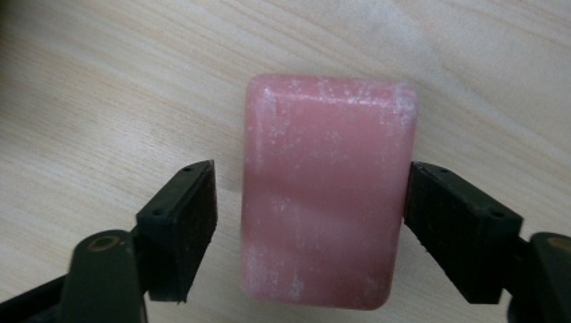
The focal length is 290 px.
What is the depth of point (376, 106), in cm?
7.8
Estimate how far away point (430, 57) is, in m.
0.11
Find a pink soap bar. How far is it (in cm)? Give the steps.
Position in the image: (330, 125)
Endpoints: (315, 304), (333, 78)
Size in pixels = √((333 - 315)² + (304 - 78)²) = 227 px
Actual size ≈ 6.8 cm
Depth = focal length × actual size / size in pixels = 290 × 6.8 / 227 = 8.7 cm
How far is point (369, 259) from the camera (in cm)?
8.7
